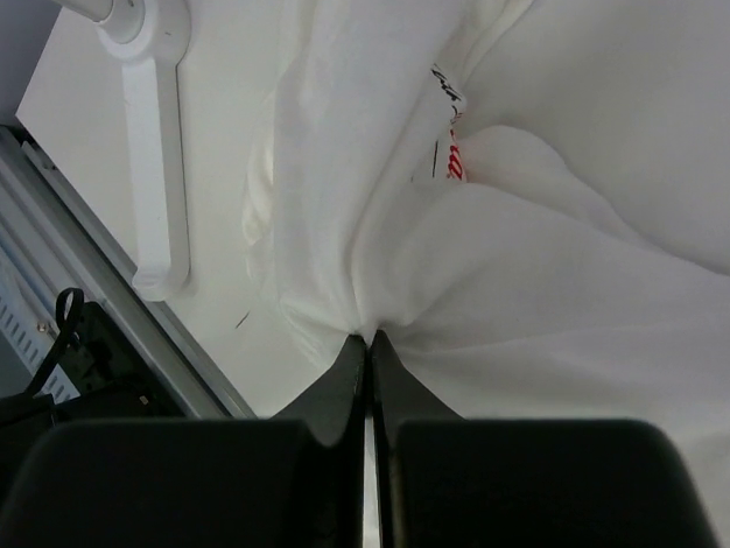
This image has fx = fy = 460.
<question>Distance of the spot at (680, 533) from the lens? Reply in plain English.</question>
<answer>2.8cm or so.</answer>
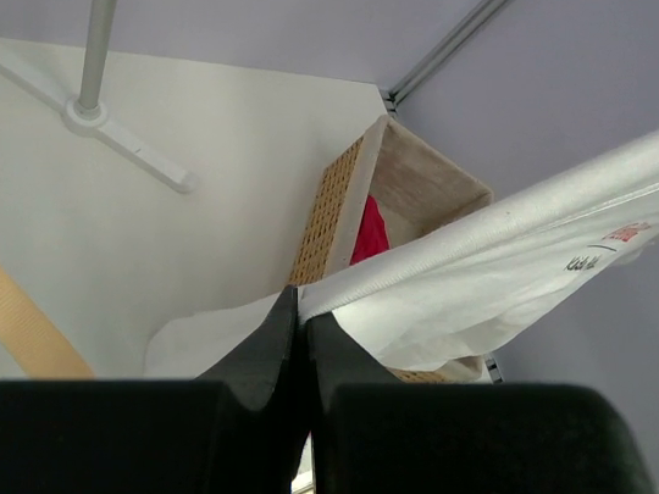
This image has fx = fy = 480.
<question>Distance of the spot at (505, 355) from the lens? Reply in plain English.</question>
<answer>98.3cm or so.</answer>
